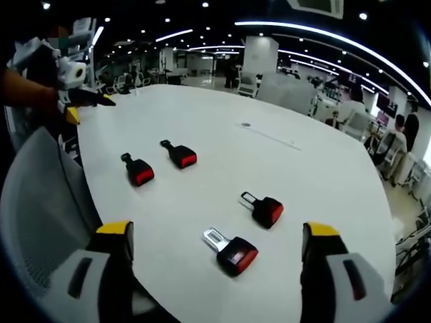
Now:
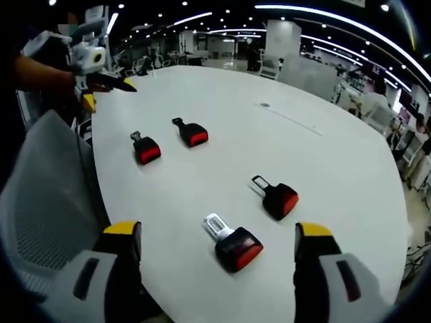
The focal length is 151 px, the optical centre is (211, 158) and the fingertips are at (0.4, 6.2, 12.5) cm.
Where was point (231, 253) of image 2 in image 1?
[232, 260]
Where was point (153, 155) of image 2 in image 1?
[146, 177]
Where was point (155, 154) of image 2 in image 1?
[148, 176]
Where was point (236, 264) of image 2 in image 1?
[237, 269]
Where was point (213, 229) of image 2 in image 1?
[212, 241]
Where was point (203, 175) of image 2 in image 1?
[195, 195]
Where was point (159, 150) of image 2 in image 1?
[152, 172]
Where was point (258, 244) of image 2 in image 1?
[254, 249]
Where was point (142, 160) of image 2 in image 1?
[137, 182]
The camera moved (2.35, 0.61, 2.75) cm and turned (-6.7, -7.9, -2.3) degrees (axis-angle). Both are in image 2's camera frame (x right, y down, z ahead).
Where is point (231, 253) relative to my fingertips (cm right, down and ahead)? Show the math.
Match in image 1: (232, 260)
Lens distortion: significant, but it mostly cancels in the depth
Without the rotation = (232, 260) rotated by (6.7, 7.9, 2.3) degrees = (248, 239)
Parallax in x = 248 - 231 = 17 px
Pixels from centre = 248 - 211 = 37 px
Depth = (focal length × move right - pixels from centre × move ahead) / parallax = (151 × 2.35 - 37 × 2.75) / 17 = (354.85 - 101.75) / 17 = 253.1 / 17 = 14.9 cm
Right of the camera ≈ 2.3 cm
Down from the camera ≈ 11.1 cm
Offset = (right, down, depth) - fingertips = (2.3, 11.1, 14.9) - (0.4, 6.2, 12.5) = (1.9, 4.9, 2.4) cm
Is that point where the fingertips would close? no
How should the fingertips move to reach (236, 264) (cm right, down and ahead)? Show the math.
Match in image 1: (237, 269)
Lens distortion: significant, but it mostly cancels in the depth
Without the rotation = (237, 269) rotated by (6.7, 7.9, 2.3) degrees = (252, 248)
Parallax in x = 252 - 236 = 16 px
Pixels from centre = 252 - 211 = 41 px
Depth = (focal length × move right - pixels from centre × move ahead) / parallax = (151 × 2.35 - 41 × 2.75) / 16 = (354.85 - 112.75) / 16 = 242.1 / 16 = 15.1 cm
Right of the camera ≈ 3.1 cm
Down from the camera ≈ 13.1 cm
Offset = (right, down, depth) - fingertips = (3.1, 13.1, 15.1) - (0.4, 6.2, 12.5) = (2.7, 6.9, 2.6) cm
Is that point where the fingertips would close? no
